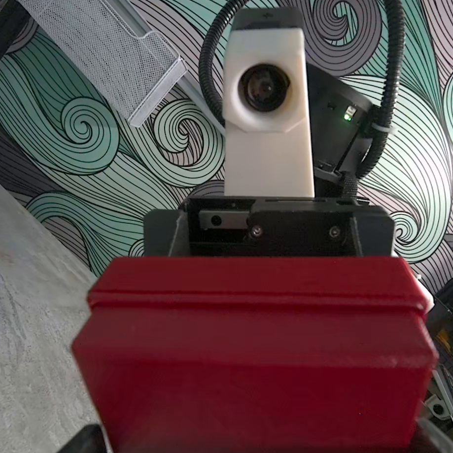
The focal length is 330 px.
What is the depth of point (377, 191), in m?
0.712
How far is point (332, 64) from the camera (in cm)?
66.0
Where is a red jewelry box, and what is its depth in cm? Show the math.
Location: (253, 378)
Endpoints: (89, 395), (424, 395)
Apparent size = 424 - 89 = 335 px
Actual size ≈ 8.6 cm
Distance = focal length · actual size / apparent size = 330 · 8.6 / 335 = 8.5 cm
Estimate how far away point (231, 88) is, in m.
0.140
